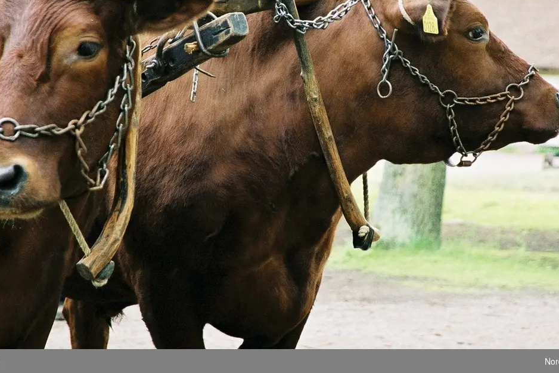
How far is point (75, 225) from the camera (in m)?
3.660
